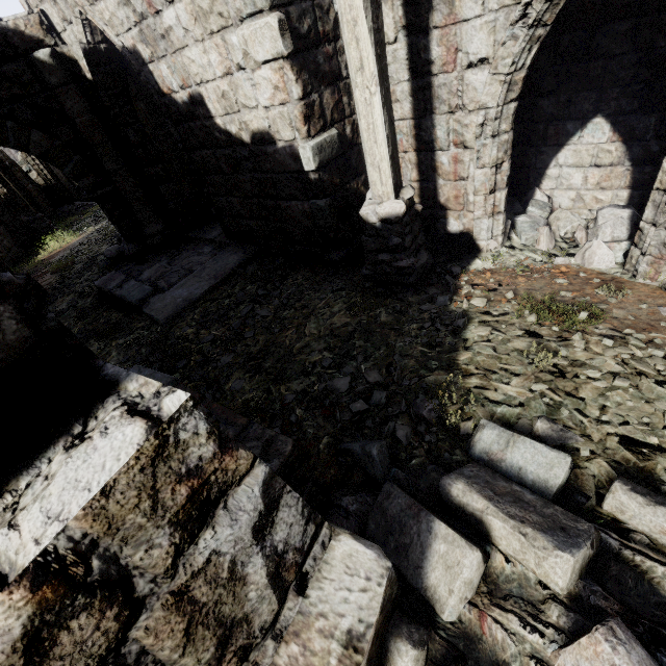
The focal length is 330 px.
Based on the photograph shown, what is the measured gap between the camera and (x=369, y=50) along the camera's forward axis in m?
2.99

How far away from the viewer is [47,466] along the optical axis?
96 cm

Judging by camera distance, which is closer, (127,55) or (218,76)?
(218,76)

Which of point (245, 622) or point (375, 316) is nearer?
point (245, 622)

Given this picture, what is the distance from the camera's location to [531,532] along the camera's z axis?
1694 mm

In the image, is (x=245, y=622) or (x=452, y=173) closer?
(x=245, y=622)

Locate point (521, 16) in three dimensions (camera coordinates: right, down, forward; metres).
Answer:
(1.79, -3.00, 3.16)

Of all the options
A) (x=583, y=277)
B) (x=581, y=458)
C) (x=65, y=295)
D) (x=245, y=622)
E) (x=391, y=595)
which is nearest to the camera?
(x=245, y=622)

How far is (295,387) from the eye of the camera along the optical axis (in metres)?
3.57

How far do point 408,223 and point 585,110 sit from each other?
4.55 m

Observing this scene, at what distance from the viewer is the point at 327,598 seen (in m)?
1.34

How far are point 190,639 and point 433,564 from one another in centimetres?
124

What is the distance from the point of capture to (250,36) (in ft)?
12.3

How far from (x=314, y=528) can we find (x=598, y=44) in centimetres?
771

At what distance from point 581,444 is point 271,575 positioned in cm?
223

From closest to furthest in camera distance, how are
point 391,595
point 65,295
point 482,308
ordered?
point 391,595 → point 482,308 → point 65,295

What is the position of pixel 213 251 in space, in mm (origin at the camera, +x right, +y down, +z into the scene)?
(-2600, -1782, 7266)

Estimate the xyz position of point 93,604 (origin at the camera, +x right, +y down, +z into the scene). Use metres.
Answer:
(-0.61, 0.69, 0.85)

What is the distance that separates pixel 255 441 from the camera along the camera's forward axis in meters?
1.94

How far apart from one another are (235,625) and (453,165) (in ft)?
16.7

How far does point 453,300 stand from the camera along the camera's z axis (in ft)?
13.5

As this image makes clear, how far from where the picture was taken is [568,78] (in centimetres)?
559

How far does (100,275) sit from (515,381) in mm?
10154
